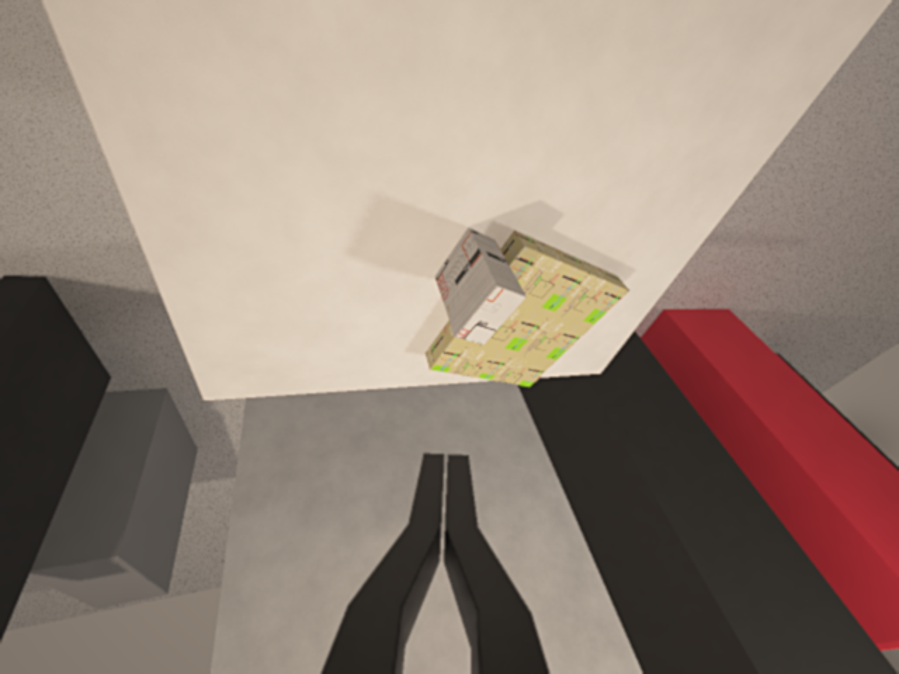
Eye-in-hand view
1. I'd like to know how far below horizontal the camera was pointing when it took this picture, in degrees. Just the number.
40
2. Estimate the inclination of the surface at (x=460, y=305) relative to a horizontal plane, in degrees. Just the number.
90
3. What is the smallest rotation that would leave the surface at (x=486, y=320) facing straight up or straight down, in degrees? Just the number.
0
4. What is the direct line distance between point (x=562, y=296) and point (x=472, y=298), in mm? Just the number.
151
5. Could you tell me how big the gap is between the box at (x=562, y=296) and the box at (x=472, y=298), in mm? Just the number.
13
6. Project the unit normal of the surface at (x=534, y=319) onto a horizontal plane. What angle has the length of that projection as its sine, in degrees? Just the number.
0
